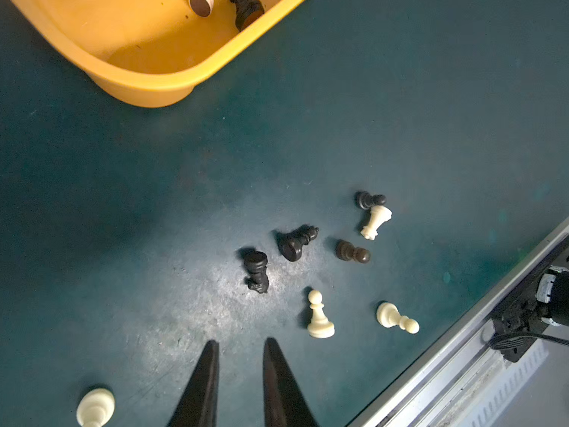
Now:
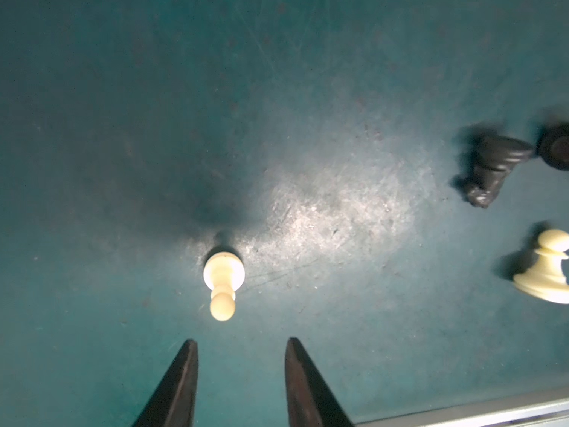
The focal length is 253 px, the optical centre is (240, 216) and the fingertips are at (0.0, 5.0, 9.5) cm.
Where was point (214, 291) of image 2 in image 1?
out of view
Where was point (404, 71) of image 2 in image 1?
[186, 233]
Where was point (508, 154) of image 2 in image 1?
[255, 265]
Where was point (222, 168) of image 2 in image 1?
[78, 325]
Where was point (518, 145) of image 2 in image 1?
[260, 256]
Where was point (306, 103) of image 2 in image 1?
[130, 267]
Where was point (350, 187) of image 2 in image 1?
[178, 307]
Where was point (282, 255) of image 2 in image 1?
[144, 373]
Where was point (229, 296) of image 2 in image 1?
out of view
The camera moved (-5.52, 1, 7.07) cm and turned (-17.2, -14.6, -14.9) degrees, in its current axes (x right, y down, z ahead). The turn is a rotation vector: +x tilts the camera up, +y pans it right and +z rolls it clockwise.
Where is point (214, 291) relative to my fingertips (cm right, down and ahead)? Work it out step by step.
Same point in image 1: out of view, so can't triangulate
Depth ≈ 11.9 cm
Right of the camera ≈ -1.2 cm
Down from the camera ≈ 3.3 cm
Offset = (right, down, depth) − fingertips = (-1.2, 3.3, 11.9) − (0.0, 5.0, 9.5) = (-1.2, -1.7, 2.4) cm
Is that point where the fingertips would close? no
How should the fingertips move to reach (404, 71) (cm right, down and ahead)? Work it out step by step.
Same point in image 1: (186, 233)
Lens distortion: small
Without the rotation = (186, 233) rotated by (17.2, 14.6, 14.9) degrees = (258, 151)
Parallax in x = 258 − 404 = -146 px
Pixels from centre = 258 − 240 = 18 px
Depth = (focal length × move right − pixels from centre × move ahead) ÷ parallax = (253 × (-5.52) − 18 × 7.07) ÷ (-146) = (-1396.56 − 127.26) ÷ (-146) = -1523.82 ÷ (-146) = 10.4 cm
Right of the camera ≈ 6.7 cm
Down from the camera ≈ -5.5 cm
Offset = (right, down, depth) − fingertips = (6.7, -5.5, 10.4) − (0.0, 5.0, 9.5) = (6.7, -10.5, 0.9) cm
Is that point where the fingertips would close? no
